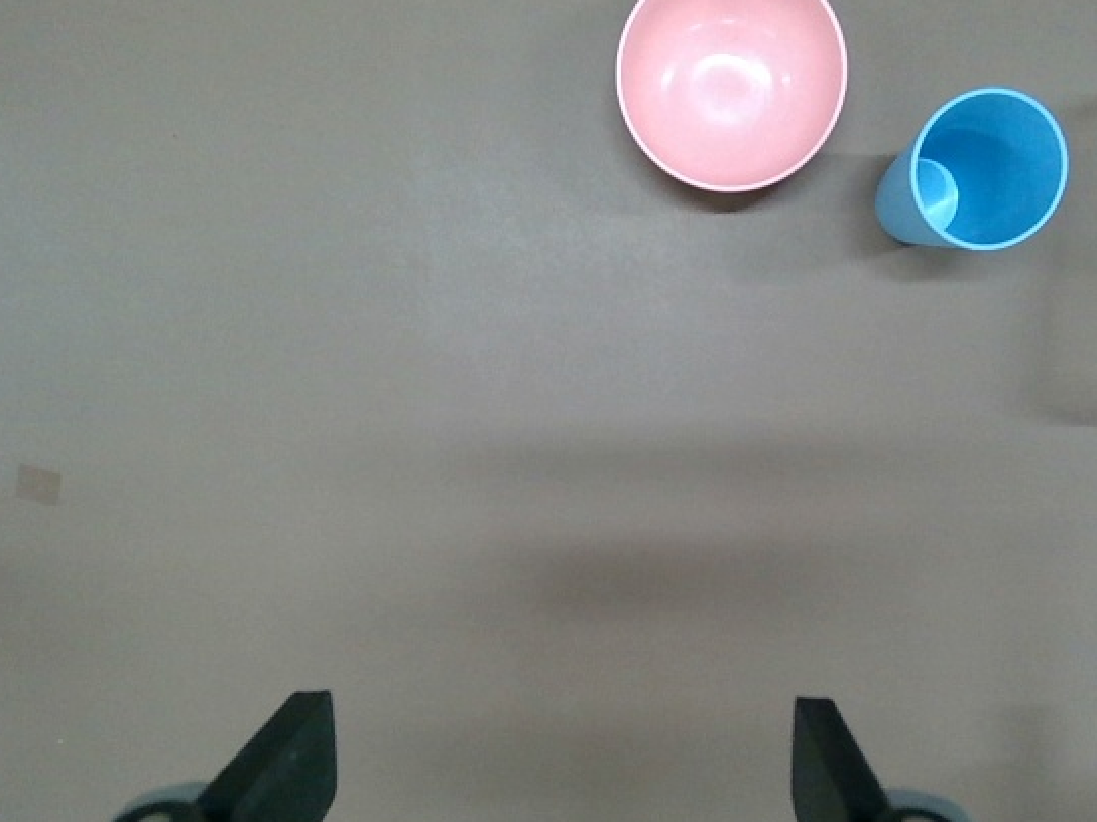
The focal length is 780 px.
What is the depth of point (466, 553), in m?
0.55
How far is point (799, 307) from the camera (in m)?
0.52
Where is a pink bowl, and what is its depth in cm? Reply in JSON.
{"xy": [730, 53], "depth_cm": 48.4}
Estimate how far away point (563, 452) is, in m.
0.54
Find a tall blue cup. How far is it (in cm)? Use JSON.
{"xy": [977, 184], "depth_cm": 48.6}
